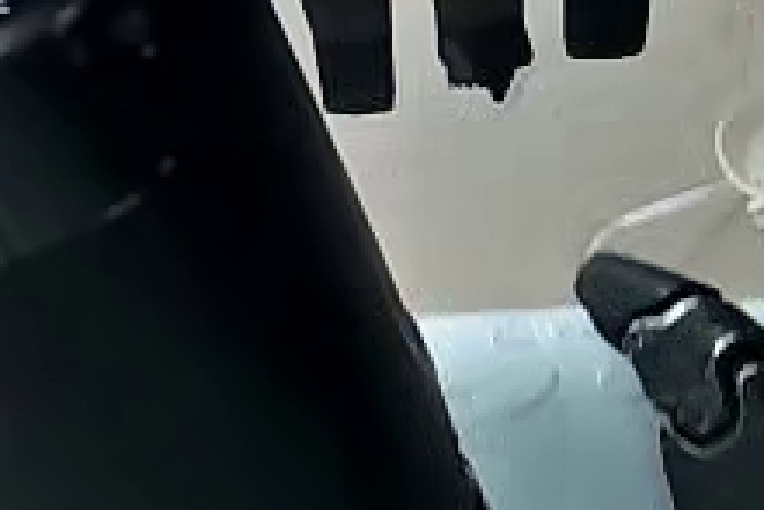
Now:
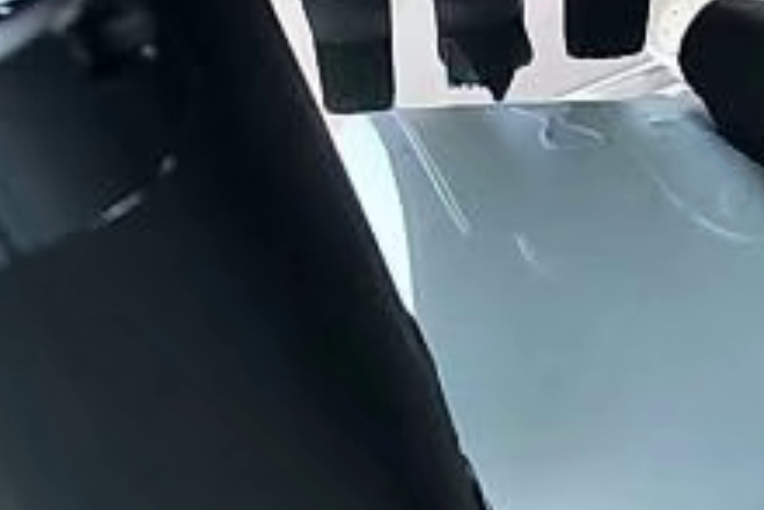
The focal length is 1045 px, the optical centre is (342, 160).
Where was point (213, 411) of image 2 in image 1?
on the gripper
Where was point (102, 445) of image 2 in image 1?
on the gripper
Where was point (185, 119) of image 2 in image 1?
on the gripper
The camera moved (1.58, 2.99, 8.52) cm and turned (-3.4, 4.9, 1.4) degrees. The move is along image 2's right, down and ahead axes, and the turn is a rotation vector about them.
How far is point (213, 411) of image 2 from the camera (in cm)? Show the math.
In image 1: it moves with the camera, so can't triangulate
Depth ≈ 6.7 cm
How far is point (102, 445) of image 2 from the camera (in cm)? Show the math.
In image 1: it moves with the camera, so can't triangulate
Depth ≈ 6.7 cm
